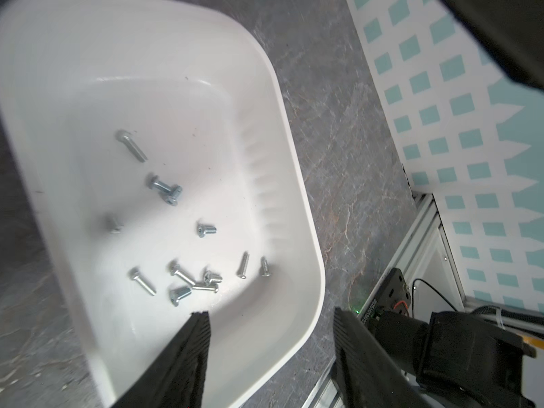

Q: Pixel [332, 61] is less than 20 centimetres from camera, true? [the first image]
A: no
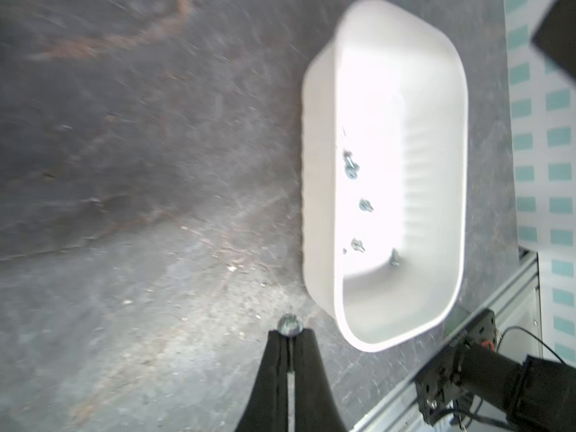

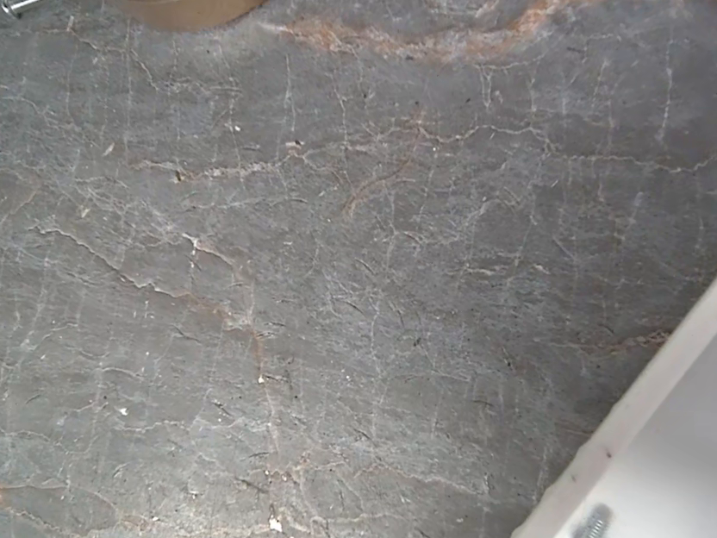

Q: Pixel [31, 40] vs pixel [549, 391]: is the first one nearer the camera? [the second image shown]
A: yes
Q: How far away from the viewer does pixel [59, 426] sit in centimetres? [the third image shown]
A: Estimated at 22.6 centimetres.
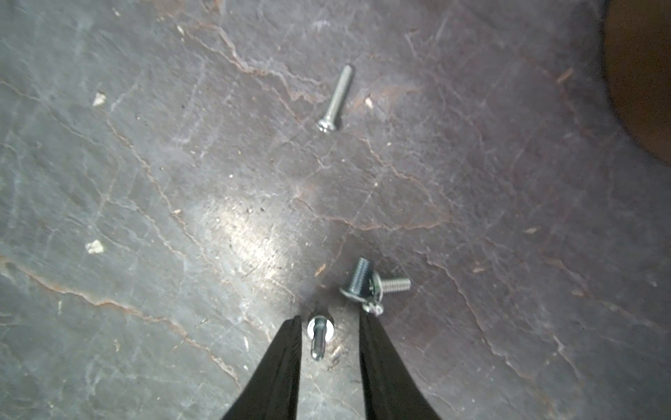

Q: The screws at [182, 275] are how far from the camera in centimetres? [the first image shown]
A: Roughly 18.8 centimetres from the viewpoint.
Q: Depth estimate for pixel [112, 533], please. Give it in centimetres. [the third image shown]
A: Approximately 21.4 centimetres.
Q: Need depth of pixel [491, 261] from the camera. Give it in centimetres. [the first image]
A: 48.5 centimetres.
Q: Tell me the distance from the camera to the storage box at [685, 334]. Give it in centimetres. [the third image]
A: About 11.5 centimetres.
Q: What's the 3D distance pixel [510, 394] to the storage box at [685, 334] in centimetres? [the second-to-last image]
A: I get 7.6 centimetres.
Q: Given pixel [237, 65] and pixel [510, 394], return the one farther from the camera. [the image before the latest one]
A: Pixel [237, 65] is farther.
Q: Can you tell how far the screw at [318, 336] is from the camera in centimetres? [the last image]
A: 10.0 centimetres from the camera.
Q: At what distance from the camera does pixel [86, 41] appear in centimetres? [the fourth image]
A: Its depth is about 8.9 centimetres.
